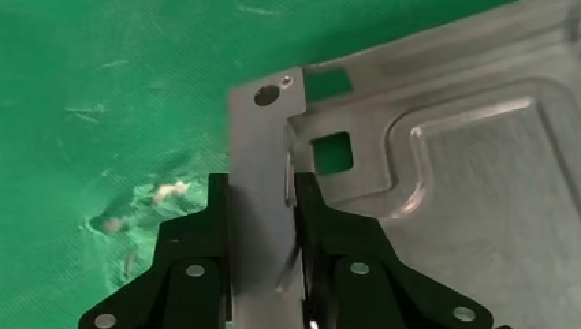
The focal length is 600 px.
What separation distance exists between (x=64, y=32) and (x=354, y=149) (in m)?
0.14

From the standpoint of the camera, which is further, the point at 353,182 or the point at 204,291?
the point at 353,182

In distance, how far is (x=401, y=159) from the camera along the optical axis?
18.4 cm

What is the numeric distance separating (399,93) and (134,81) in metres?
0.10

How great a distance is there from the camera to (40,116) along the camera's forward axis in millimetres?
233

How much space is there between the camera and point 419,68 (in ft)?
0.61

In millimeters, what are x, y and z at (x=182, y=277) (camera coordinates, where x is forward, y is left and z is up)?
(116, 22, -23)

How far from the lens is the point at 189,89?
0.21 metres

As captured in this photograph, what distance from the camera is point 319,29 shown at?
0.20 meters

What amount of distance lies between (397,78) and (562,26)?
4.7cm

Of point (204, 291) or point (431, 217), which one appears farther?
point (431, 217)

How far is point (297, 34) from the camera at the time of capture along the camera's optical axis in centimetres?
20.6

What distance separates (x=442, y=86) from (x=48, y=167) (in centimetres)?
14.7

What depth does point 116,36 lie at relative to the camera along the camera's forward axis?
23.3 cm

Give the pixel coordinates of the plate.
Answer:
(516,216)

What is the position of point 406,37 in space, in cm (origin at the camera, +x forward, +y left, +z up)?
(18.6, -3.4, 3.8)

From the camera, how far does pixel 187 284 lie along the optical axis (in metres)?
0.11
